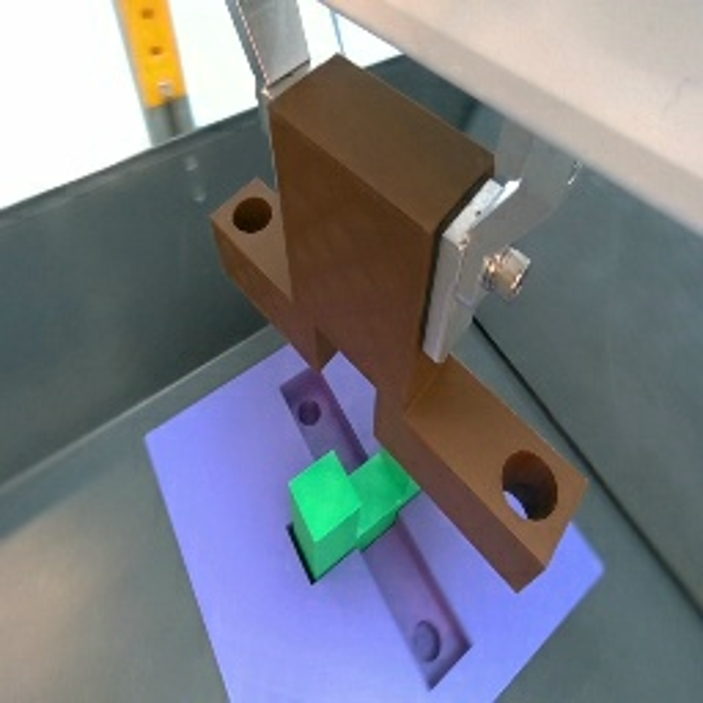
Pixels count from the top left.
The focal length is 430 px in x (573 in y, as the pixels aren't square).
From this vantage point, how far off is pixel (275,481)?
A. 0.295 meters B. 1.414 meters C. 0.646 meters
A
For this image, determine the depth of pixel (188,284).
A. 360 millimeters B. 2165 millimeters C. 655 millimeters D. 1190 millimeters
A
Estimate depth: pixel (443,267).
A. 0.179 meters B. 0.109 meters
B
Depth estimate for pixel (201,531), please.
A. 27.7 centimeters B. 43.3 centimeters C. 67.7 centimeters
A
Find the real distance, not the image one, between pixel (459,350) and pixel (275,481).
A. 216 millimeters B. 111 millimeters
A
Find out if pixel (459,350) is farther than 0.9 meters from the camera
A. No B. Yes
A
